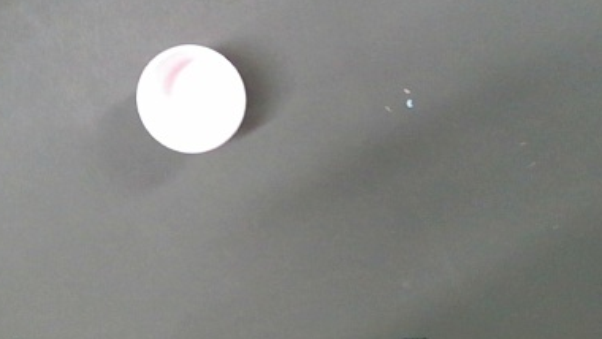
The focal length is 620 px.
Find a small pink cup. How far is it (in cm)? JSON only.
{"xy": [190, 99], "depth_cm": 51.7}
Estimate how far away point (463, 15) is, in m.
0.522
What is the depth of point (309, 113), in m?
0.530
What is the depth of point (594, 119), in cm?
54.7
